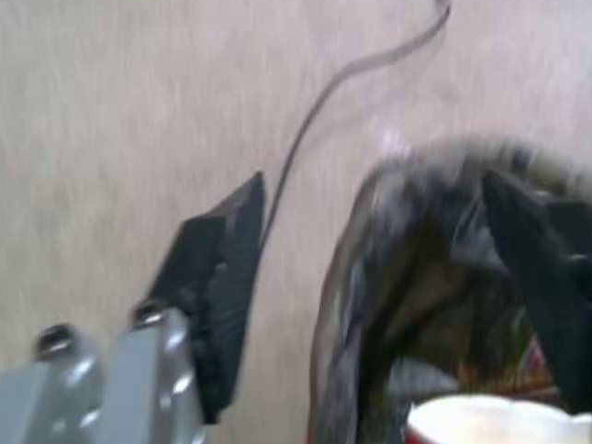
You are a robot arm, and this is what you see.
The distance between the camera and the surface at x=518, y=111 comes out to 73.6 cm.
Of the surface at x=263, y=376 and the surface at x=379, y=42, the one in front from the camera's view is the surface at x=263, y=376.
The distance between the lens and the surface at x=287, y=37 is 74.9 cm.
